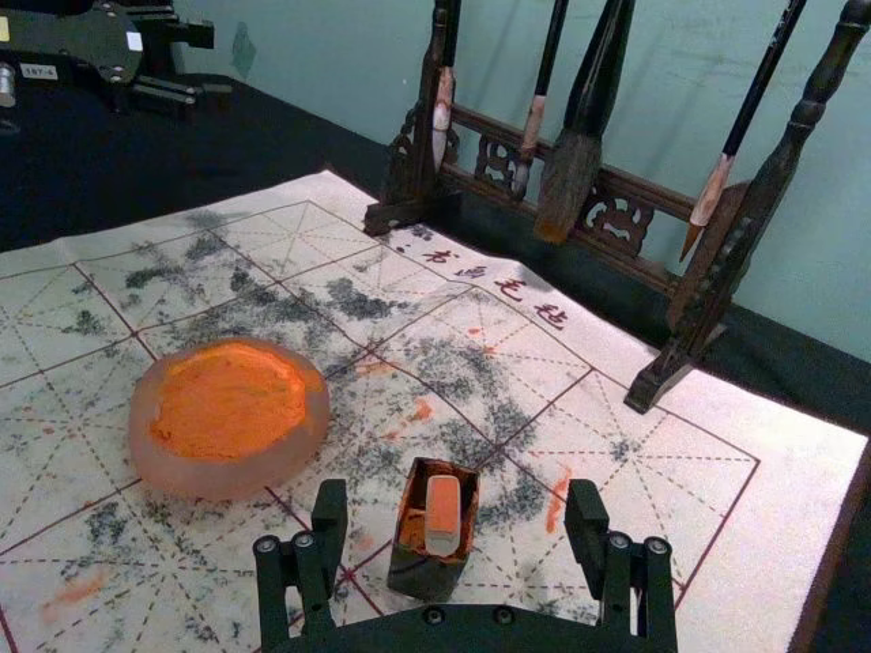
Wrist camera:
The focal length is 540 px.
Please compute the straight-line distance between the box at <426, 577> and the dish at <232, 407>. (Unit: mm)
That's roughly 128 mm.
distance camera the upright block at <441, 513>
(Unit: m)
The upright block at <441, 513> sits about 0.173 m away.
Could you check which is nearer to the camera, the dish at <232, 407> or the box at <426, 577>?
The box, I think.
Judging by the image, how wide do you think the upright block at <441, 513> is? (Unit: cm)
I'd say 1.1 cm.
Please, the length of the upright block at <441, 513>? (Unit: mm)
Around 26 mm long.
